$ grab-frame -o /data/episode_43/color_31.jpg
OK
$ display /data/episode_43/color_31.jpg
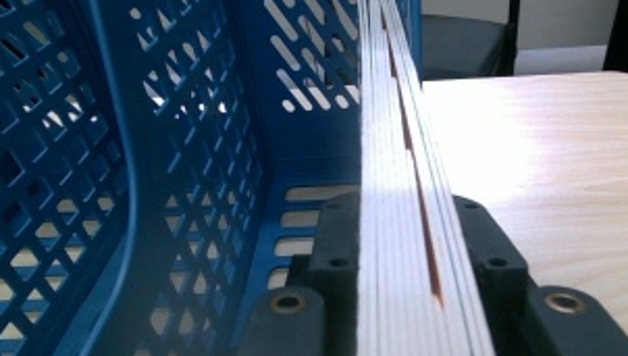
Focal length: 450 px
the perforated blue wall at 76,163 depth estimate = 24 centimetres
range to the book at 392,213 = 8 centimetres
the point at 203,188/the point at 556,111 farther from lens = the point at 556,111
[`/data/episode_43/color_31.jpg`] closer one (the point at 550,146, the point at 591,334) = the point at 591,334
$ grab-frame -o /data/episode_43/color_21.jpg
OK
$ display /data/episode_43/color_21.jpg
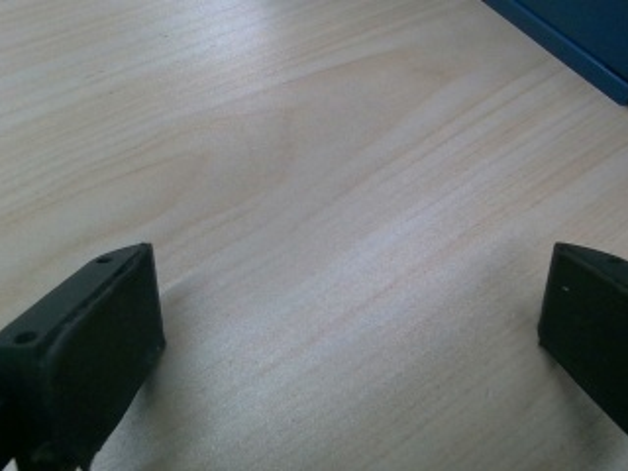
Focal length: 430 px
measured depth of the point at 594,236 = 11 centimetres
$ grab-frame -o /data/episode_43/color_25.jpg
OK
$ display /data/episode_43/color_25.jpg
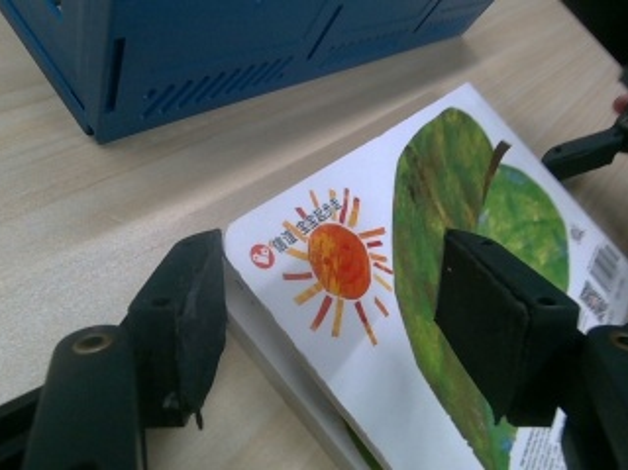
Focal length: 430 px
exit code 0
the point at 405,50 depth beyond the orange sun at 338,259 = 10 centimetres
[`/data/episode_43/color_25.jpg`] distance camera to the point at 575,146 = 23 centimetres
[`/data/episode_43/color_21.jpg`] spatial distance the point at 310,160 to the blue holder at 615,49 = 10 centimetres
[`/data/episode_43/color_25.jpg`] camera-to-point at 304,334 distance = 12 centimetres
